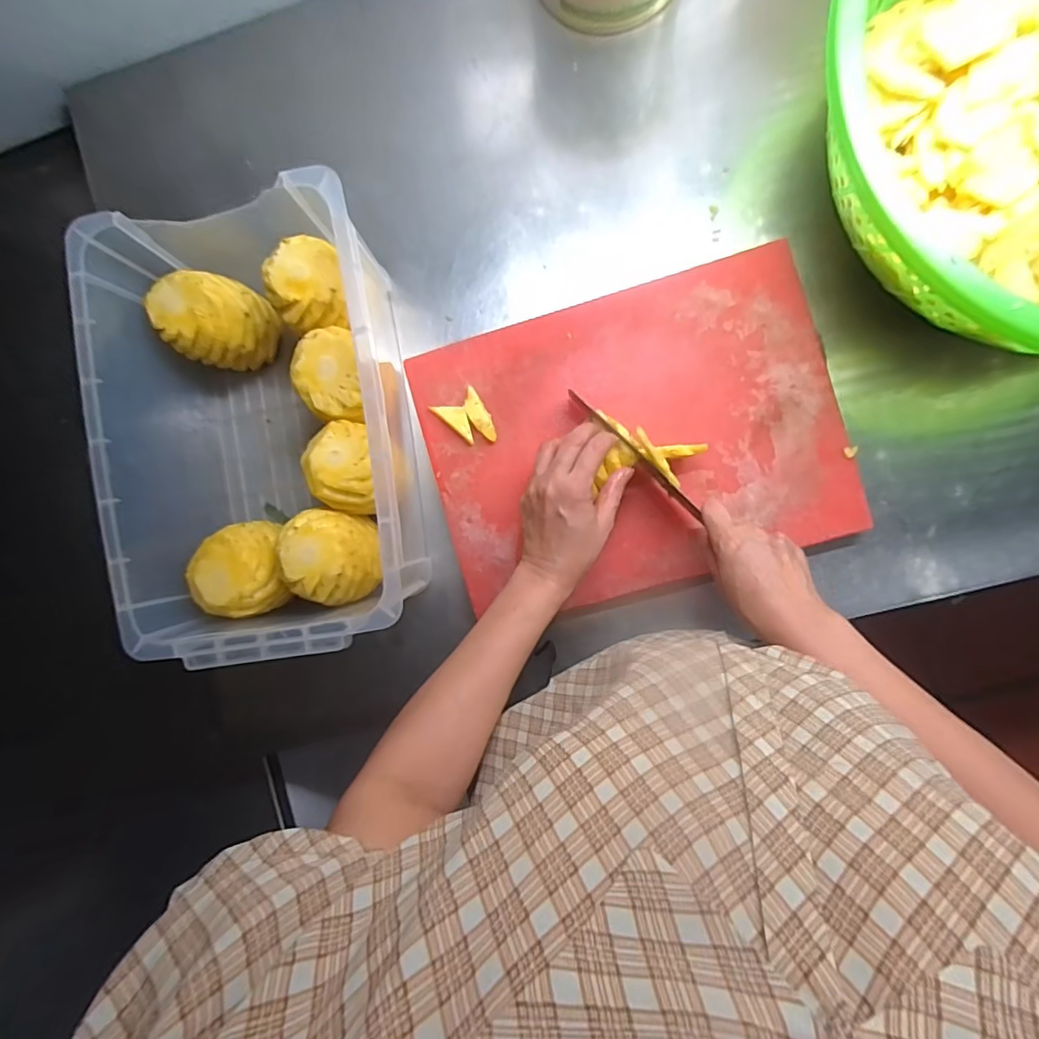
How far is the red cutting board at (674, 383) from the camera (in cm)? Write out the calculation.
Opposite edges: (440, 497), (833, 383)
Real span: about 41.0 cm
Apparent span = sqrt((833 - 440)^2 + (497 - 383)^2) = 409 px
Focal length: about 540 px
Distance = focal length * real span / apparent span = 540 * 41.0 / 409 = 54.1 cm
